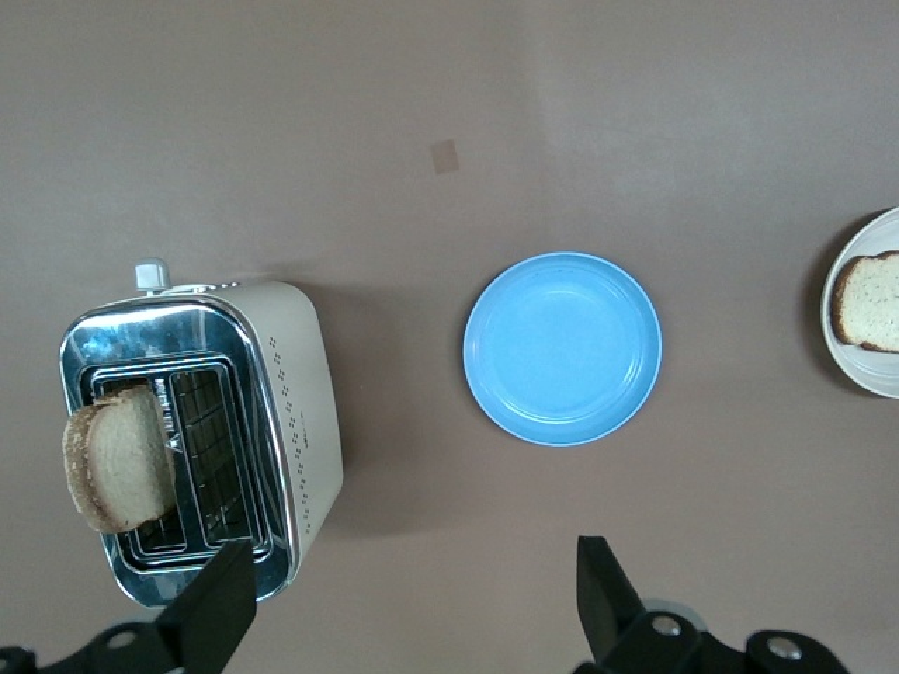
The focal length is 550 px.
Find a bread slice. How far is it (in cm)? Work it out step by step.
Location: (120, 476)
Endpoints: (104, 397), (130, 528)
Size in pixels = √((130 - 104)² + (528 - 397)²) = 134 px
Physical size ≈ 9.5 cm
Depth = focal length × physical size / size in pixels = 550 × 9.5 / 134 = 39.0 cm
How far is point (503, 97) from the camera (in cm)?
52.7
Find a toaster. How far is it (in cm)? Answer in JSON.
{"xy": [229, 354], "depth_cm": 38.9}
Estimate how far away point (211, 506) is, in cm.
42.8
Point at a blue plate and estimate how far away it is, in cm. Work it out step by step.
Location: (563, 333)
Endpoints: (464, 348), (660, 348)
Size in pixels = 660 - 464 = 196 px
Physical size ≈ 19.8 cm
Depth = focal length × physical size / size in pixels = 550 × 19.8 / 196 = 55.6 cm
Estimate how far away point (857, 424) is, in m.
0.577
